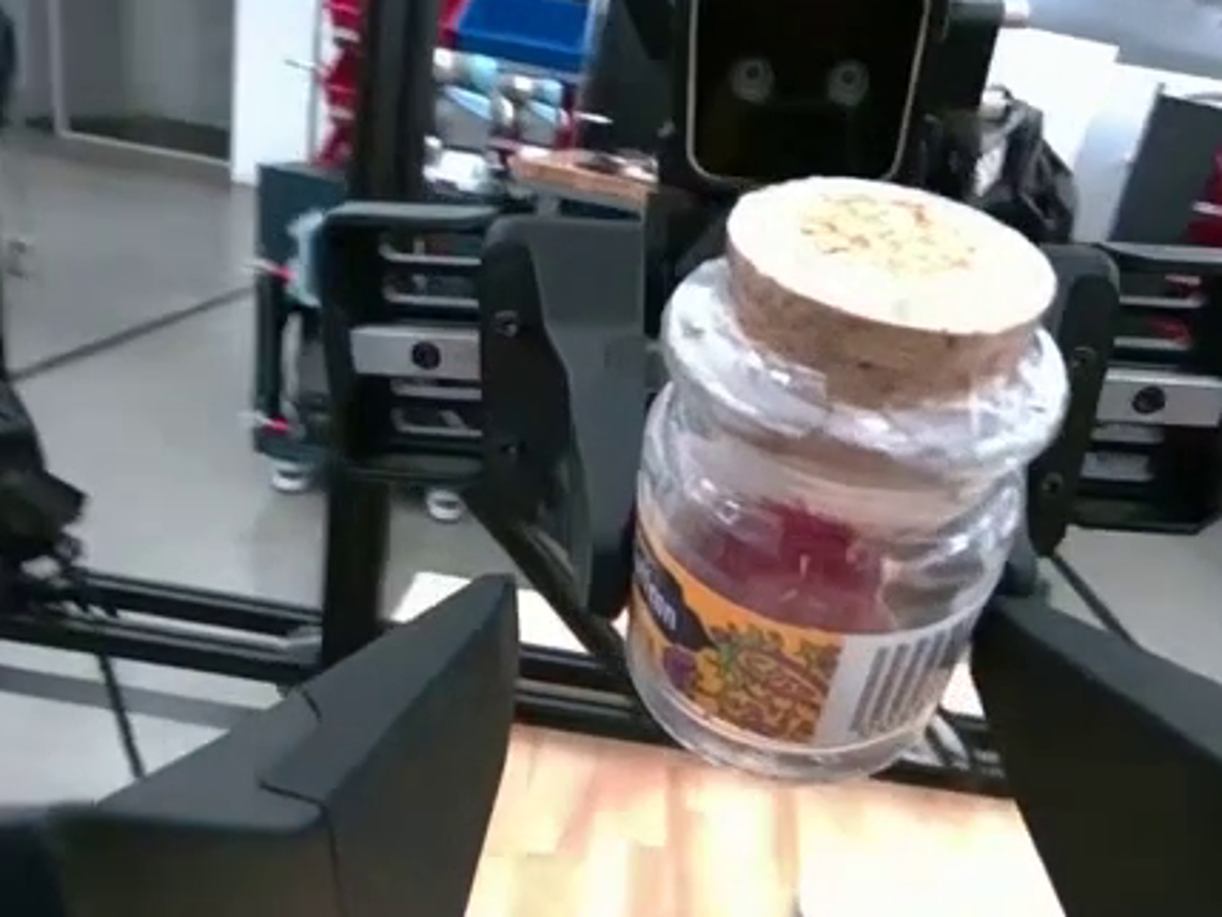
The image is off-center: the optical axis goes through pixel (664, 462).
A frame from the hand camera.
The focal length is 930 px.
> With axes x right, y down, z forward, give the vector in cm that goes from the camera to the cork stopper.
[1.9, -1.4, 7.6]
> Provide the 3D position vector of the jar in the camera's frame, axes x right, y down, z forward, in cm.
[1.4, -0.1, 7.7]
